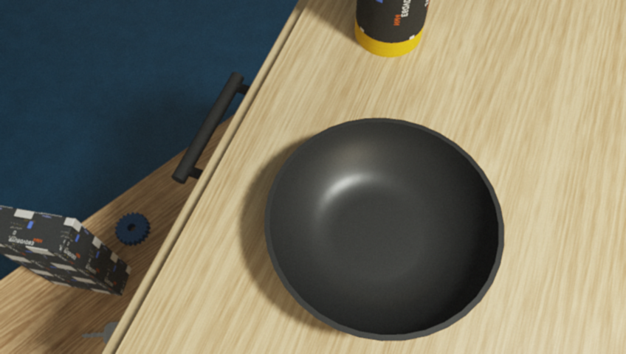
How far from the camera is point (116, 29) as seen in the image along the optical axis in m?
1.764

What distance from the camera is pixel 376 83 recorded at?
36.2 cm

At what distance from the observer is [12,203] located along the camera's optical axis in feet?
4.863

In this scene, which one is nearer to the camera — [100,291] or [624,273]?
[624,273]

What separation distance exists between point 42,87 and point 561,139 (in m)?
1.690

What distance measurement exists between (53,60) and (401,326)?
175.5 cm

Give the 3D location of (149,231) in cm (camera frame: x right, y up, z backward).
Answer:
(-21.9, -7.4, -70.2)

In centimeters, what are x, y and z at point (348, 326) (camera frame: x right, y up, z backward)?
(1.7, -7.4, -25.9)

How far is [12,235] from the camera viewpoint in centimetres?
52.0

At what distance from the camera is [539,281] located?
0.298 m

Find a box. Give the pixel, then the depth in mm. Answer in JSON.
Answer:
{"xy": [60, 251], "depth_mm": 512}

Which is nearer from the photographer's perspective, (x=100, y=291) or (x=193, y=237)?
(x=193, y=237)

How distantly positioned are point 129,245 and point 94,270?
0.108 m

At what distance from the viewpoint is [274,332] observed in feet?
0.945

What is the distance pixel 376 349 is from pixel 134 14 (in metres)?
1.766

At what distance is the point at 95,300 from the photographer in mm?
666

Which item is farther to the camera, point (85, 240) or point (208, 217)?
point (85, 240)

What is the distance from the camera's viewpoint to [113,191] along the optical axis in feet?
4.902
